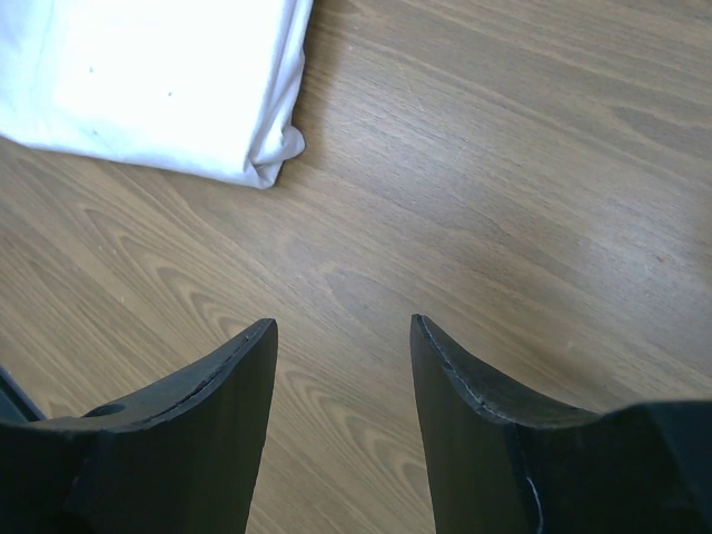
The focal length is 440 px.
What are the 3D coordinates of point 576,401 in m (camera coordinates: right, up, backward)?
(0.105, -0.063, -0.209)

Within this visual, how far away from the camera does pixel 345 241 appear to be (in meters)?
0.254

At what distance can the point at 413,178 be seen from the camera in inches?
9.32

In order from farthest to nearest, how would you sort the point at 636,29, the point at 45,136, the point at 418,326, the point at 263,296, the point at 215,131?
the point at 45,136 → the point at 263,296 → the point at 215,131 → the point at 636,29 → the point at 418,326

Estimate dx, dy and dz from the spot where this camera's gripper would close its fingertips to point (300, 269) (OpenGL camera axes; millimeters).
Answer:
(-29, 19, -118)

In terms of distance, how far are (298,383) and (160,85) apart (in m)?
0.199

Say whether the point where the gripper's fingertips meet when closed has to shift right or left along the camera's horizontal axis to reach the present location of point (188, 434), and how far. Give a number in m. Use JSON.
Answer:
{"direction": "left", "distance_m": 0.022}

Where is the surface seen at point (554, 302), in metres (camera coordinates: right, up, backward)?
(0.095, -0.015, -0.211)

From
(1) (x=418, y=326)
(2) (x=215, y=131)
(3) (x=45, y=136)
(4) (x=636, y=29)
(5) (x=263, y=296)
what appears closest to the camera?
(1) (x=418, y=326)

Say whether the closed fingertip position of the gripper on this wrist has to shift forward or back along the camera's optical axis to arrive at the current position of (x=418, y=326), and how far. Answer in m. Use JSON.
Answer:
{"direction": "back", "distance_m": 0.019}

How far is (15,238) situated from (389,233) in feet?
1.151

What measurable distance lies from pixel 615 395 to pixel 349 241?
0.154m

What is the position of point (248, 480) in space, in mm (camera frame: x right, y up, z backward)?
(-27, -52, -107)

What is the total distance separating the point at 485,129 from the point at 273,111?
0.370 ft

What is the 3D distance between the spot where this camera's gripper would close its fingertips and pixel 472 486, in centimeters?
8.5

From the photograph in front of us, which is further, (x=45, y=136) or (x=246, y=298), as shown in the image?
(x=45, y=136)

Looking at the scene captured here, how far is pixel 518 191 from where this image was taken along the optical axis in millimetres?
216

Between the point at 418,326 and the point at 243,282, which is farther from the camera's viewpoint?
the point at 243,282

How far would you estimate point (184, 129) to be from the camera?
253mm

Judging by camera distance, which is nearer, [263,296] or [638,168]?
[638,168]

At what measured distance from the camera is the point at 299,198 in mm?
265

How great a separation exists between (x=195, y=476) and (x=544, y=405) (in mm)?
60

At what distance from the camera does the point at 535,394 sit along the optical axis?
0.083m

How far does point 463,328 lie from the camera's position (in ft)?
0.752

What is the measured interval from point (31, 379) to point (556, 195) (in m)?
0.442

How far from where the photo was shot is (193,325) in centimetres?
30.5

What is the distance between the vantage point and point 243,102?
0.242 metres
